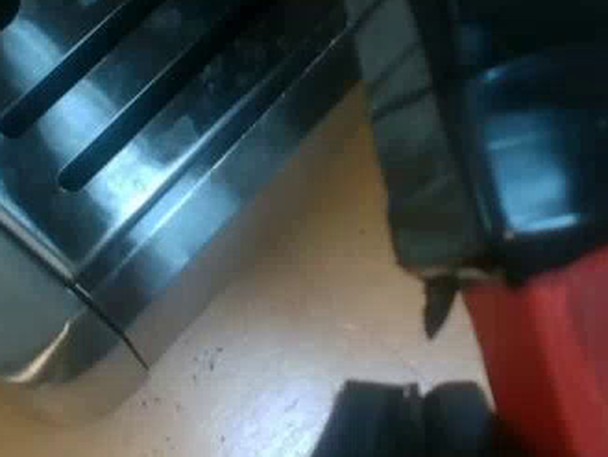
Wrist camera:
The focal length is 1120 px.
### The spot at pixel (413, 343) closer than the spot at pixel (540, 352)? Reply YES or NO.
NO

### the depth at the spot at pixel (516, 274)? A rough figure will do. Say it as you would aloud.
Three inches

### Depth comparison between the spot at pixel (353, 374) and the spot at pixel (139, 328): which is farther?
The spot at pixel (353, 374)

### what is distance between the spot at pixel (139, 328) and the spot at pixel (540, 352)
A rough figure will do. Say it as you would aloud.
Six inches

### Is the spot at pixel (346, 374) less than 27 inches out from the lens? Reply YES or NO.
YES

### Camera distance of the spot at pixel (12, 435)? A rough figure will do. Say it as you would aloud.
Eleven inches

